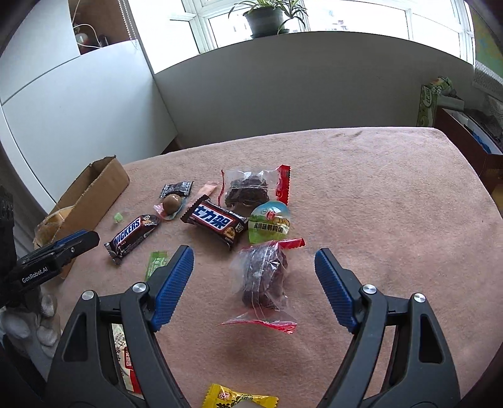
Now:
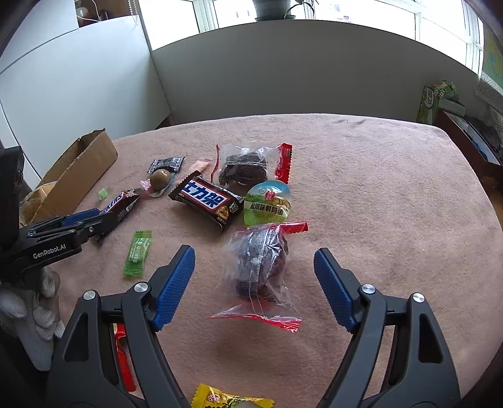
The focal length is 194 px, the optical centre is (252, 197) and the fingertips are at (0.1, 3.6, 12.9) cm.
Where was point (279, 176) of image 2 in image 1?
[279, 196]
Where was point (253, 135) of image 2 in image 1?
[255, 157]
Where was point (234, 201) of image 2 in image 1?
[239, 222]
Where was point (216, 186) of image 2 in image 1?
[223, 209]
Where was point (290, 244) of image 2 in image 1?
[290, 258]
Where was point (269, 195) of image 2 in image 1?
[270, 215]
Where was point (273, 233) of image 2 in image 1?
[273, 249]
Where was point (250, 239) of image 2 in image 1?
[253, 255]
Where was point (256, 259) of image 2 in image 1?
[258, 273]
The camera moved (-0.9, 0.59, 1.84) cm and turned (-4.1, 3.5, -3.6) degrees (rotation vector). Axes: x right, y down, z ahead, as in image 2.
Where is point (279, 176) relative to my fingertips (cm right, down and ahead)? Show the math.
Same point in image 1: (279, 196)
Lens distortion: small
With the camera's turn undone = (279, 196) rotated by (4.1, -3.5, 3.6) degrees = (268, 183)
Disparity in x = 268 - 279 = -11 px
Pixels from centre = 268 - 252 = 16 px
Depth = (focal length * move right - pixels from centre * move ahead) / disparity = (194 * (-0.9) - 16 * 1.84) / (-11) = (-174.6 - 29.44) / (-11) = -204.04 / (-11) = 18.5 cm
Right of the camera = (x - centre x) * depth / focal length = (279 - 252) * 18.5 / 194 = 2.6 cm
Down from the camera = (y - centre y) * depth / focal length = (176 - 197) * 18.5 / 194 = -2.0 cm
Offset = (right, down, depth) - fingertips = (2.6, -2.0, 18.5) - (0.1, 3.6, 12.9) = (2.5, -5.6, 5.6) cm
Between the fingers? no
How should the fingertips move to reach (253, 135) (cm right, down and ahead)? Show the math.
Same point in image 1: (255, 157)
Lens distortion: small
With the camera's turn undone = (255, 157) rotated by (4.1, -3.5, 3.6) degrees = (246, 142)
Disparity in x = 246 - 253 = -7 px, too small to triangulate
Depth ~ 25.8 cm
Right of the camera ~ 0.1 cm
Down from the camera ~ -8.6 cm
Offset = (right, down, depth) - fingertips = (0.1, -8.6, 25.8) - (0.1, 3.6, 12.9) = (0.0, -12.2, 12.9) cm
Between the fingers? no
